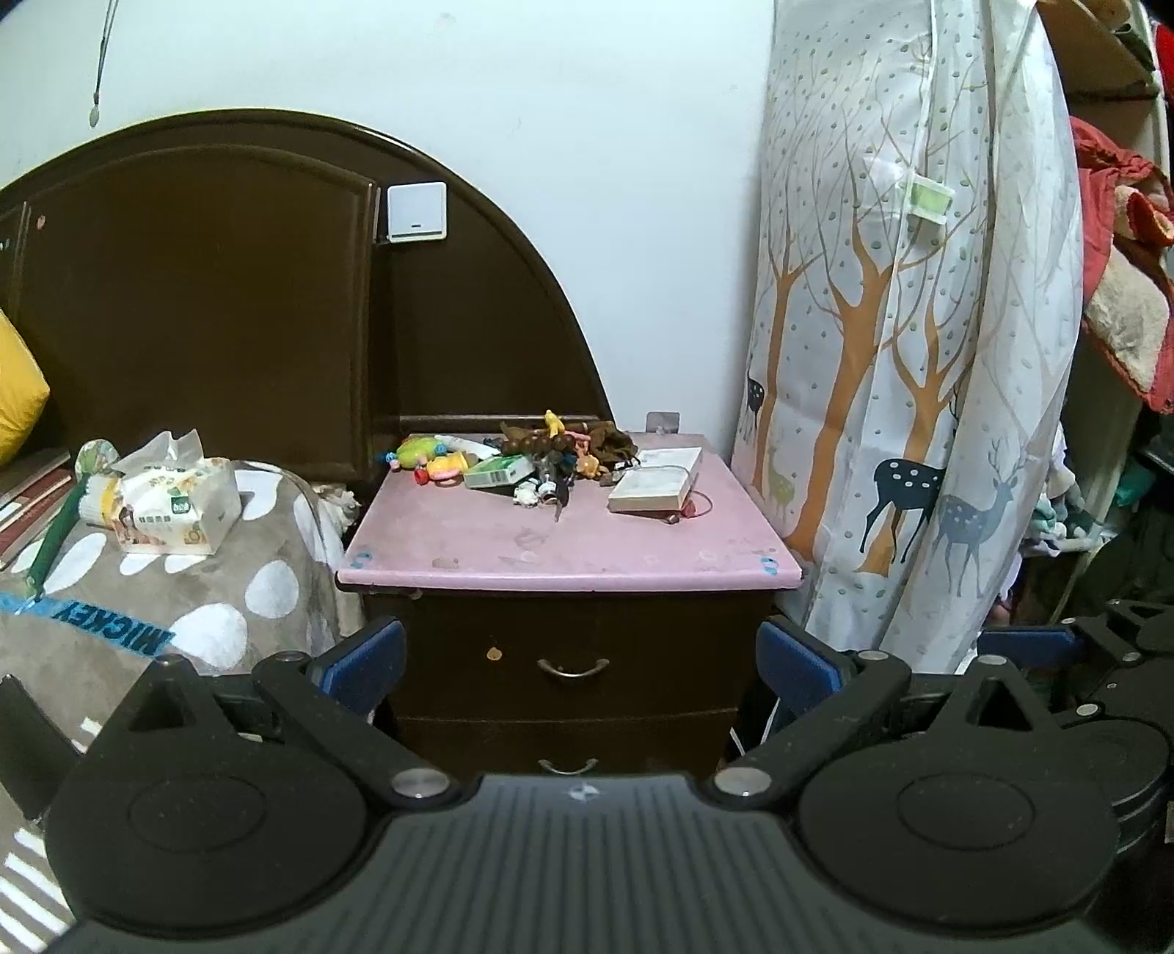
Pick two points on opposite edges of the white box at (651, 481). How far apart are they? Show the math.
True size ≈ 9.2 cm
Endpoints: (618, 481), (694, 481)
Size in the image = 694 - 618 = 76 px
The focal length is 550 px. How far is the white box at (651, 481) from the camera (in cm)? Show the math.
Distance = focal length × true size / size in the image = 550 × 9.2 / 76 = 66.6 cm
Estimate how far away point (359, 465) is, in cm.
65.1
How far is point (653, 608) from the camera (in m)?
0.554
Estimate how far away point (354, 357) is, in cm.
62.6
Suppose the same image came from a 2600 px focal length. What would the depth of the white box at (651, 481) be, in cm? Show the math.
Distance = focal length × true size / size in the image = 2600 × 9.2 / 76 = 314.7 cm
